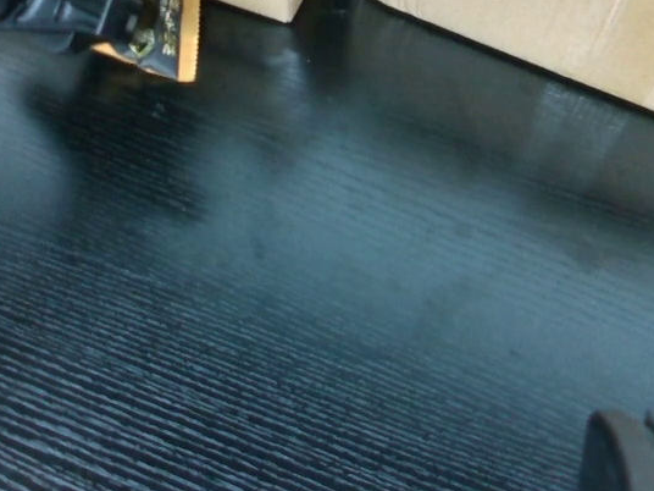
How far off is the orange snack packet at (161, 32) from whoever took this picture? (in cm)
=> 41.7 cm
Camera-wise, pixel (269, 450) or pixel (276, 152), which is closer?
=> Pixel (269, 450)
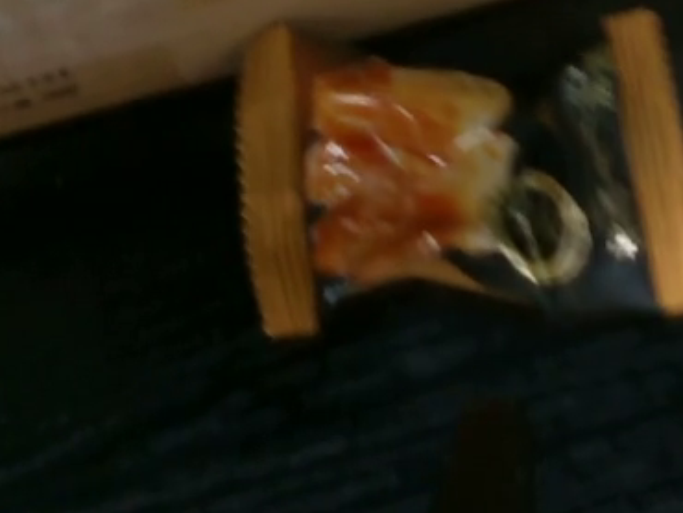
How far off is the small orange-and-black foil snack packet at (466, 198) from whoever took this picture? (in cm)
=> 20.6 cm
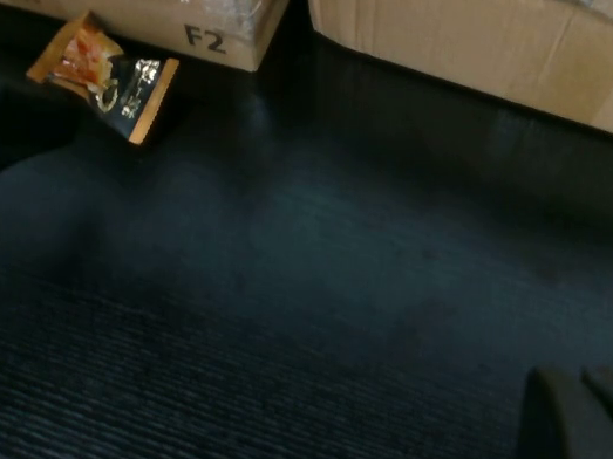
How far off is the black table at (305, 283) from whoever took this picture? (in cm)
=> 39.4 cm
